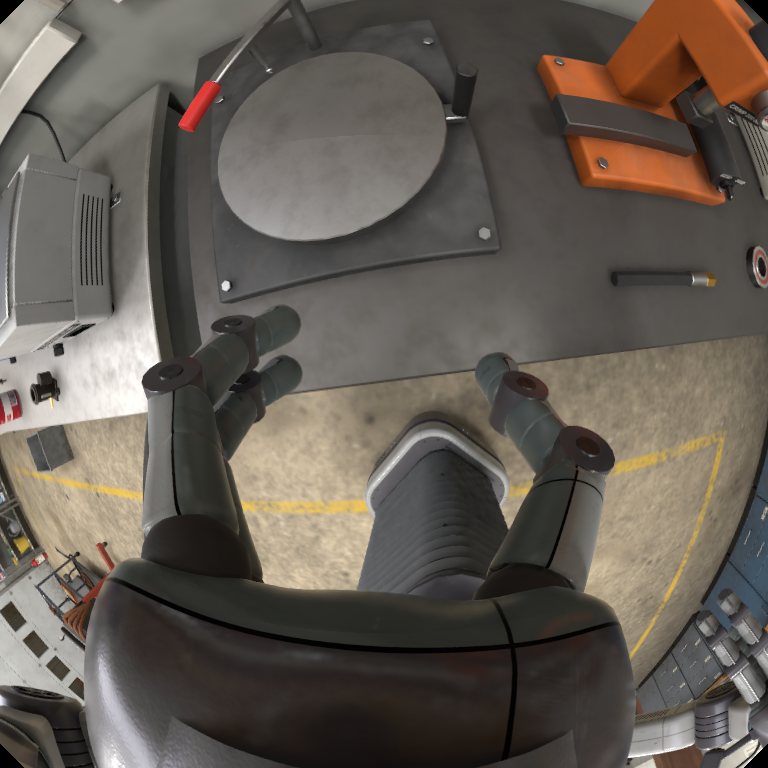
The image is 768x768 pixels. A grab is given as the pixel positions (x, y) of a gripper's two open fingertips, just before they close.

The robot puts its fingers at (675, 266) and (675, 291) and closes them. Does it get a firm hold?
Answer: Yes

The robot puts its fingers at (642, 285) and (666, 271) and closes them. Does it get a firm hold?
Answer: No

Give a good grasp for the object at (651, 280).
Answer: [[664, 264], [668, 293]]

